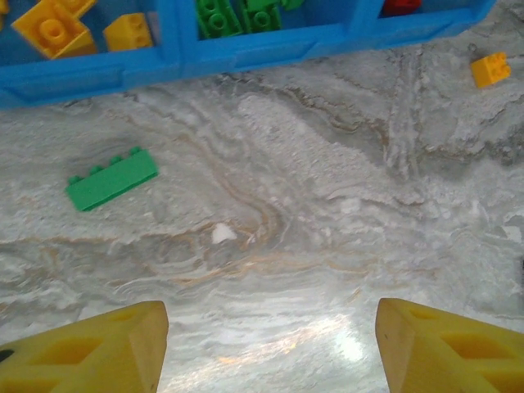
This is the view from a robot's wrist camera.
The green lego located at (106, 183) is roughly 2.2 cm across.
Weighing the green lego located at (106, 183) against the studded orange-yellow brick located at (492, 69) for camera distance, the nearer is the green lego.
